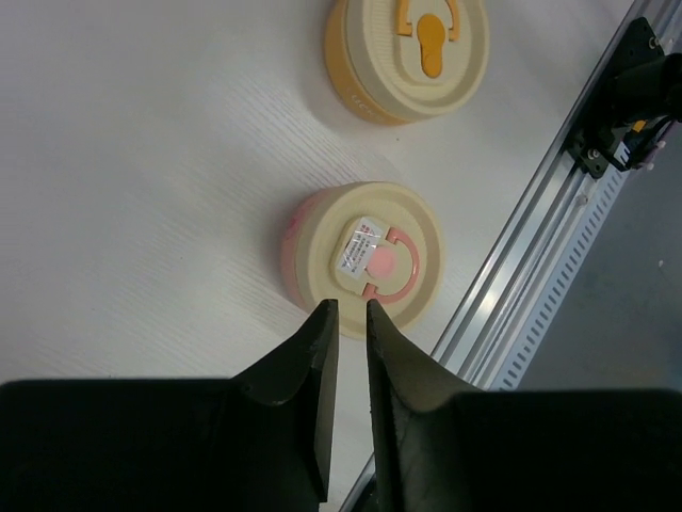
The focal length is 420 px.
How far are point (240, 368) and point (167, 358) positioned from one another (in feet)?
0.18

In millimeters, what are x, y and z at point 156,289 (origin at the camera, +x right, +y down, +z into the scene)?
(-133, 23, 291)

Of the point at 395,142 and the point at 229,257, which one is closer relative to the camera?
the point at 229,257

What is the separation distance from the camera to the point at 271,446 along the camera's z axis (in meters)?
0.05

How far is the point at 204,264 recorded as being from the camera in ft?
0.99

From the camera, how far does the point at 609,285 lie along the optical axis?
52.7 centimetres

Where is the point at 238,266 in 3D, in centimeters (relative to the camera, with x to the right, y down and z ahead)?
(-8.2, 0.7, 31.5)

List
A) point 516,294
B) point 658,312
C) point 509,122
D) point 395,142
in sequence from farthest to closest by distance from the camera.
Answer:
1. point 658,312
2. point 516,294
3. point 509,122
4. point 395,142

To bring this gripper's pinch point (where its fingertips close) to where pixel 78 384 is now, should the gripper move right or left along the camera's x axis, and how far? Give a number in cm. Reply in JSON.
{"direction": "left", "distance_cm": 2.4}

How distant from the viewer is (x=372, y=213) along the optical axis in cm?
29.4

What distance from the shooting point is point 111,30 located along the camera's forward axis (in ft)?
0.86

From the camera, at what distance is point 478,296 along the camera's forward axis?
0.43 meters

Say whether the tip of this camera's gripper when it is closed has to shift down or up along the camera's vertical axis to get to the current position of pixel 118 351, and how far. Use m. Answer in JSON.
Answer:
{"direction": "down", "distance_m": 0.046}

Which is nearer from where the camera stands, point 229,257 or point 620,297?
point 229,257

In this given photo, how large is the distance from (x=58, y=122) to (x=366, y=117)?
0.22m

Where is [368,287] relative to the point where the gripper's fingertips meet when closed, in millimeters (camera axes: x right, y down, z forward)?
(14, 3, 146)

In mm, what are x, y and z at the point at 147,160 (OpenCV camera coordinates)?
(-134, -65, 279)

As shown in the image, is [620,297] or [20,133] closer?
[20,133]

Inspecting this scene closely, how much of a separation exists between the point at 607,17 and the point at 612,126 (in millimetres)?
127

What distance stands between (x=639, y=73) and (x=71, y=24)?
1.723ft

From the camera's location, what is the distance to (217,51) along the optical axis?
0.29m

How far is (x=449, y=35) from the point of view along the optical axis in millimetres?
301

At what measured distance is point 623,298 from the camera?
0.55 meters

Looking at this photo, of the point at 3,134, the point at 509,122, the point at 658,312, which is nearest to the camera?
the point at 3,134

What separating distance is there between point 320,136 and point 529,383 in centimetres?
36.4

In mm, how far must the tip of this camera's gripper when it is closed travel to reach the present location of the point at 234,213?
188

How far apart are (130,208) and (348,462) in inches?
11.19
